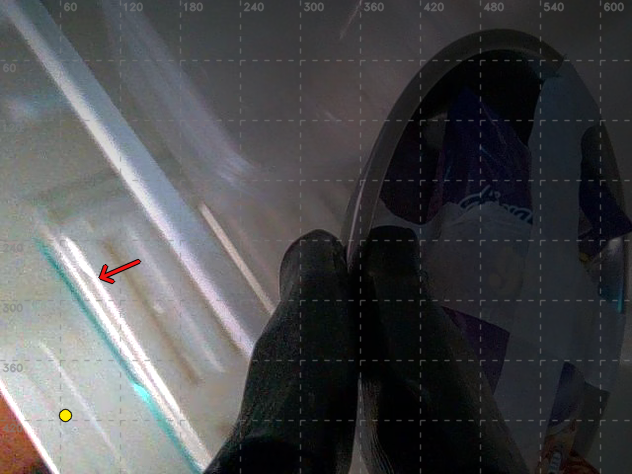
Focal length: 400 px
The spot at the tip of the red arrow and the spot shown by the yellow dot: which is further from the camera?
the spot shown by the yellow dot
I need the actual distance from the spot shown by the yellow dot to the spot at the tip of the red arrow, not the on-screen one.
24.9 centimeters
